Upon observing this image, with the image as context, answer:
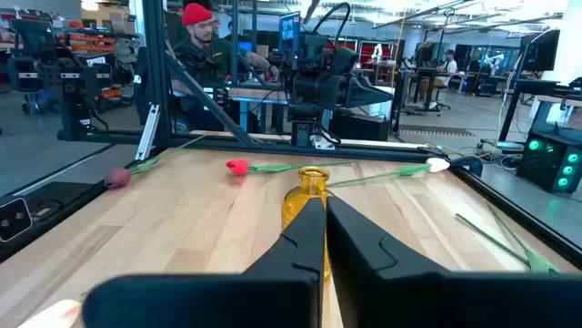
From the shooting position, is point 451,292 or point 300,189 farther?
point 300,189

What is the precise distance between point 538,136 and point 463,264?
3481mm

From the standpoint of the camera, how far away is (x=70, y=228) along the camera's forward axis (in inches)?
16.52

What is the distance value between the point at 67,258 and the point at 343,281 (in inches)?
16.07

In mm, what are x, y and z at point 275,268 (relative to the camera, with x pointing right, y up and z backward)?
(-3, -21, -59)

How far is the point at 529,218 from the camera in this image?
489 millimetres

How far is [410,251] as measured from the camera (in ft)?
0.217

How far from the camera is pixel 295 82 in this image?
0.653 metres

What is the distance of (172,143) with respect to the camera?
0.795 meters

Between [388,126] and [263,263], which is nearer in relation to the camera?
[263,263]

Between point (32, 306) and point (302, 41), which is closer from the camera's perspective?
point (32, 306)

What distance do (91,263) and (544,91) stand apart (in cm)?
433.5

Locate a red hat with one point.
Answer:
[196, 15]

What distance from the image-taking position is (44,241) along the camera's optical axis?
386 millimetres

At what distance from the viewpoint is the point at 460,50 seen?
4.958 m

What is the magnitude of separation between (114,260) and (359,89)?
1.663ft

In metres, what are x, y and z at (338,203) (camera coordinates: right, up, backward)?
(0.016, -0.013, -0.097)

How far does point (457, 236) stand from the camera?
0.455 meters
